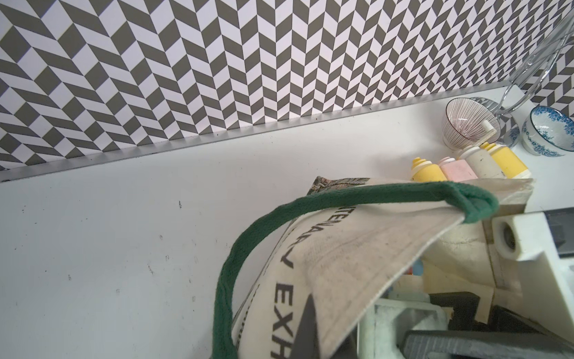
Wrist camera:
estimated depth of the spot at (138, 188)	418 mm
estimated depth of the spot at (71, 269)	338 mm
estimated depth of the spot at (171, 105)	423 mm
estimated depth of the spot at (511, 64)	662 mm
